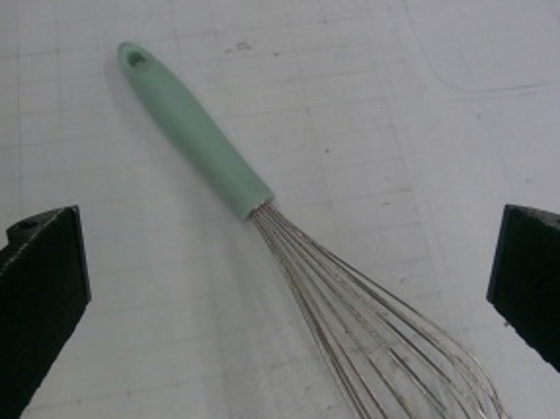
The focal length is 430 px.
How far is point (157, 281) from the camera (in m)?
0.220
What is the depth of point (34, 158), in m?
0.236
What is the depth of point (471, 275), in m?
0.228
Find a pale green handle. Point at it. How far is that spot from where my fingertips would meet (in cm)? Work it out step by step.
Where the fingertips would meet: pixel (274, 229), depth ≈ 11.2 cm
Pale green handle: pixel (182, 119), depth ≈ 22.3 cm
Forward = object depth - fingertip depth = 22.3 - 11.2 = 11.1 cm
Right of the fingertips ≈ -4.0 cm
Down from the fingertips ≈ -5.1 cm
Distance = √(forward² + right² + down²) = √(11.1² + (-4.0)² + (-5.1)²) = 12.9 cm
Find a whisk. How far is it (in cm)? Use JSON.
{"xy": [416, 384], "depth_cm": 21.0}
